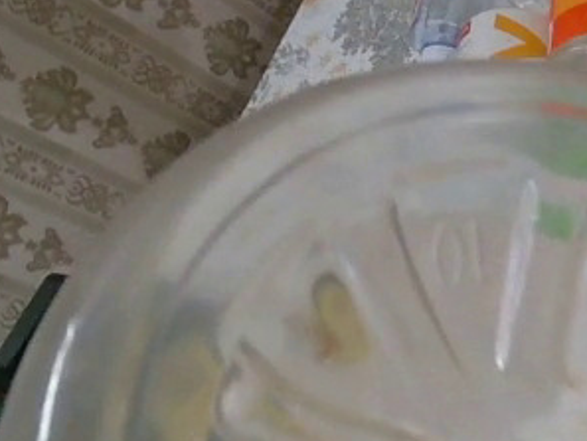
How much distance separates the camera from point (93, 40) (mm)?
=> 784 millimetres.
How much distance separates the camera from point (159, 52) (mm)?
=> 819 millimetres.
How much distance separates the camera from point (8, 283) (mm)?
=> 797 millimetres.
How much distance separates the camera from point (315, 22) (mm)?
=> 770 millimetres.
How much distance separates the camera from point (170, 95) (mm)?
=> 837 millimetres.
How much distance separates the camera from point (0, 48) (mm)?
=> 744 millimetres.
